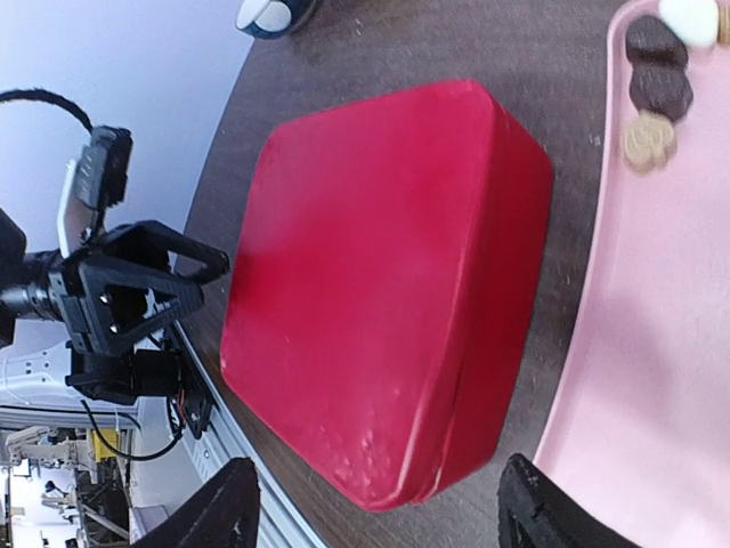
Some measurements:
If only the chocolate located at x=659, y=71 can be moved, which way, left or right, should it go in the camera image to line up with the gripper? left
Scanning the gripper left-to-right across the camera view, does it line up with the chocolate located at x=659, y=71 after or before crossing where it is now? after
